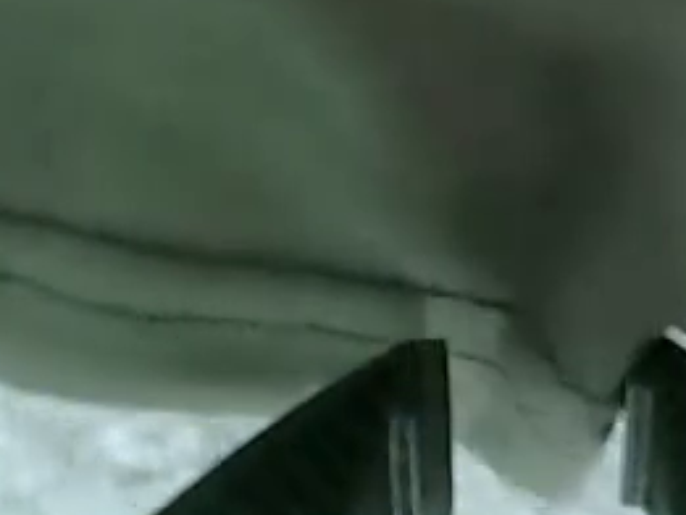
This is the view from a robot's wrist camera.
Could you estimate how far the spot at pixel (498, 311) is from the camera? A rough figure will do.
0.14 meters
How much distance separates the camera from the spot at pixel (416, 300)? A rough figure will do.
0.14 meters
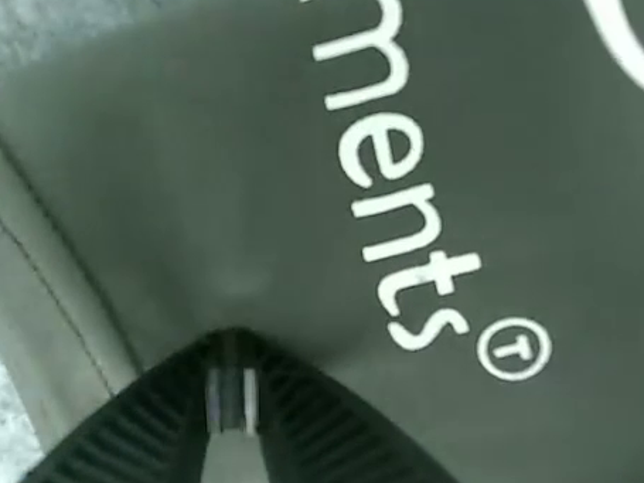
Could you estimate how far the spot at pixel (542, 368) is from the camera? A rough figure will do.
0.14 meters
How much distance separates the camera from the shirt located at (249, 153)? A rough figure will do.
0.12 meters
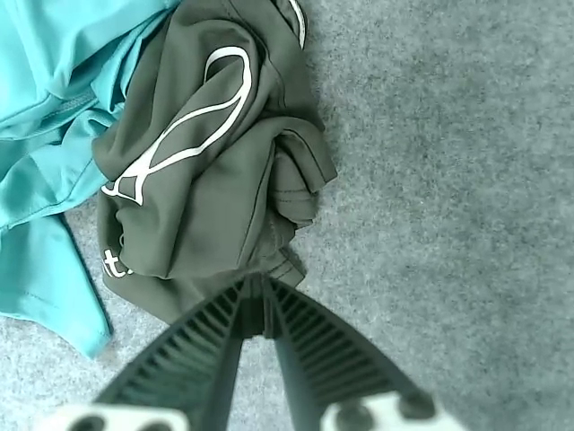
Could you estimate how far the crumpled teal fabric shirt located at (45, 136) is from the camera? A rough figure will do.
0.22 meters
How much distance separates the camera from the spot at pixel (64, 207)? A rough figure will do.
0.22 meters
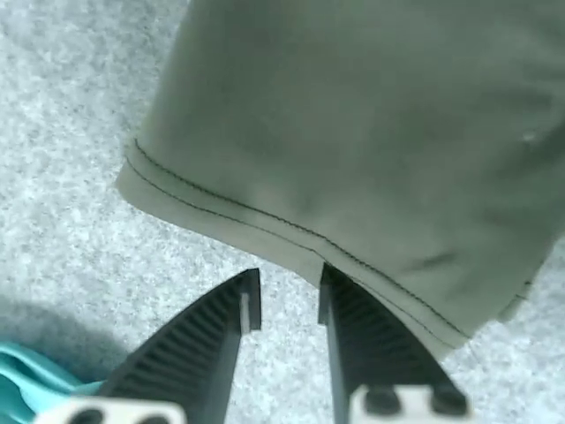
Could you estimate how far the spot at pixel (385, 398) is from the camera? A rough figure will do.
0.08 meters
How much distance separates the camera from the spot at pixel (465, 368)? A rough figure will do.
0.19 meters
